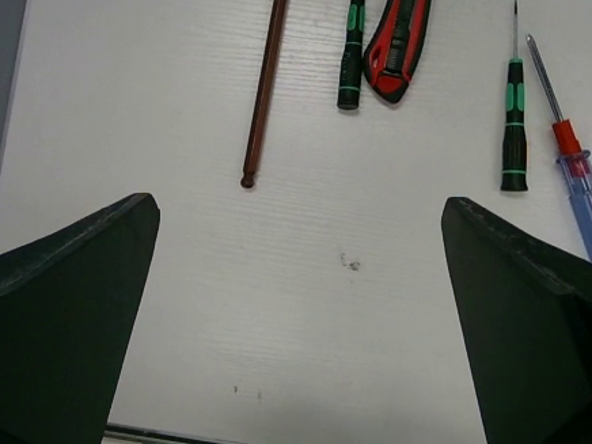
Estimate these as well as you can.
Prompt: If the gripper moves left in the camera's view, relative to the green screwdriver seen at (515, 150) is it heading away from it or toward it?
A) toward it
B) away from it
Response: B

Prompt: Should an alarm that triggers when the green screwdriver seen at (515, 150) is right of the gripper in the camera view stay silent?
A) no
B) yes
Response: A

